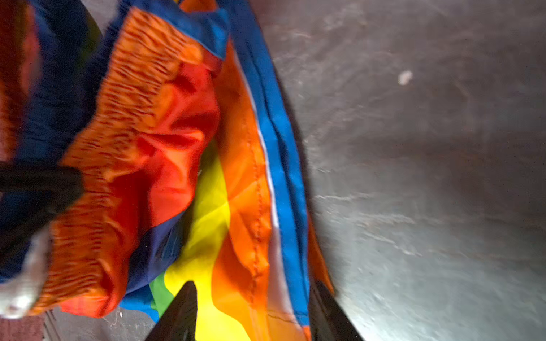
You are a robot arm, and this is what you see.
camera distance: the point at (415, 285) less than the point at (343, 4)?
yep

camera distance: the point at (108, 45) less than the point at (443, 42)?
yep

From this vantage point, how far off is the point at (488, 36)? Round it.
0.13 meters

Tell me the distance from the camera to the point at (451, 51). Round it.
0.13 meters

